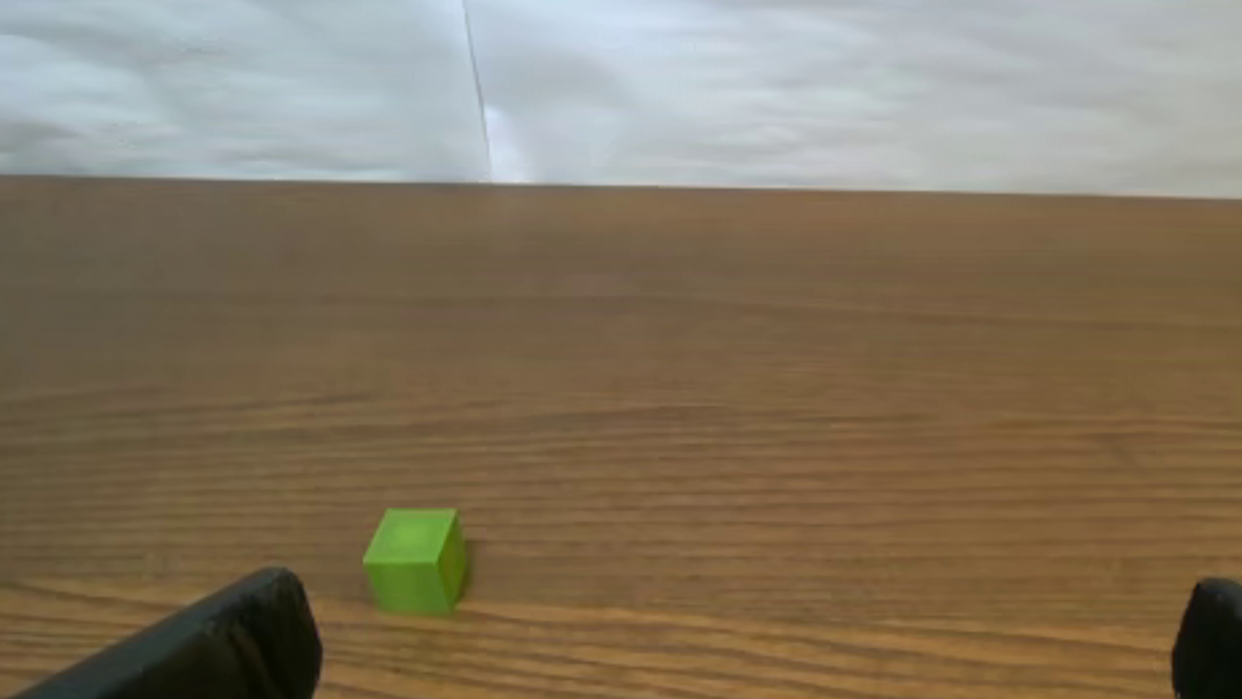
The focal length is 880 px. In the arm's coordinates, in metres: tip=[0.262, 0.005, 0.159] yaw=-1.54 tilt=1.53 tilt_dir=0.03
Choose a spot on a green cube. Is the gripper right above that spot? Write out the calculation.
Green cube: at (412, 560)
Spot straight below the gripper: below the image
Gap right in the image ≈ -0.119 m
Gap up in the image ≈ 0.154 m
Image right, in the arm's axes = (cos(yaw), sin(yaw)) = (cos(-1.54), sin(-1.54)) = (0.031, -1.000)
Image up, in the arm's axes = (-sin(yaw), cos(yaw)) = (1.000, 0.031)
Move = gap right · image right + gap up · image up = -0.119 · (0.031, -1.000) + 0.154 · (1.000, 0.031) = (0.150, 0.124) m
Target = tip + move = (0.262, 0.005) + (0.150, 0.124) = (0.412, 0.129) m
Distance to move = √(0.150² + 0.124²) = 0.195 m
Lined up (within 0.02 m)? 0.195 ≥ 0.02, so no
